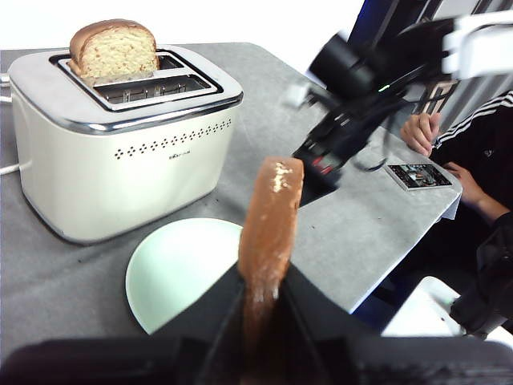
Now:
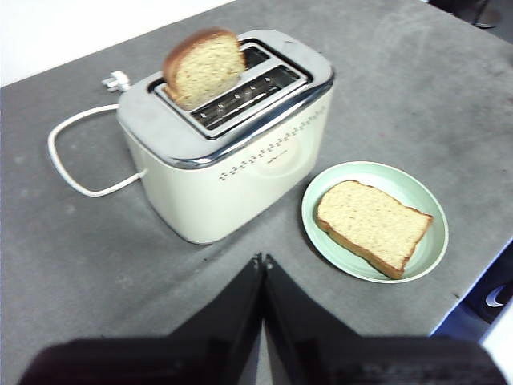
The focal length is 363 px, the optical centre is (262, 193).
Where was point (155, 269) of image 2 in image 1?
[13, 265]
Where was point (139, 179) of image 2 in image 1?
[18, 171]
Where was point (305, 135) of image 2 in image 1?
[210, 142]
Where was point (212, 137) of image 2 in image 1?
[113, 110]
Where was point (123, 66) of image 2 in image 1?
hidden
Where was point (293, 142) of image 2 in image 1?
[198, 144]
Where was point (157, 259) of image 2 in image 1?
[18, 255]
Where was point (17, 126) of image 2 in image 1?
out of view
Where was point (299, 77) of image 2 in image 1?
[209, 87]
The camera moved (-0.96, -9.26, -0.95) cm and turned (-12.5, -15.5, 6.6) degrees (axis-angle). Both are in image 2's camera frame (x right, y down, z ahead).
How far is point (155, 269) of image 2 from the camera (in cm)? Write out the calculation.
Match in image 1: (13, 265)
Lens distortion: small
With the camera's turn undone = (13, 265) rotated by (12.5, 15.5, -6.6) degrees = (145, 199)
Disparity in y = 199 - 269 = -70 px
Pixels from centre = 199 - 193 = 6 px
Depth = (focal length * move down - pixels from centre * move ahead) / disparity = (363 * (-9.26) - 6 * (-0.95)) / (-70) = (-3361.38 - (-5.7)) / (-70) = -3355.68 / (-70) = 47.9 cm
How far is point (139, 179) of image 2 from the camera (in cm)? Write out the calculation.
Match in image 1: (18, 171)
Lens distortion: small
With the camera's turn undone = (18, 171) rotated by (12.5, 15.5, -6.6) degrees = (132, 118)
Disparity in y = 118 - 179 = -61 px
Pixels from centre = 118 - 193 = -75 px
Depth = (focal length * move down - pixels from centre * move ahead) / disparity = (363 * (-9.26) - (-75) * (-0.95)) / (-61) = (-3361.38 - 71.25) / (-61) = -3432.63 / (-61) = 56.3 cm
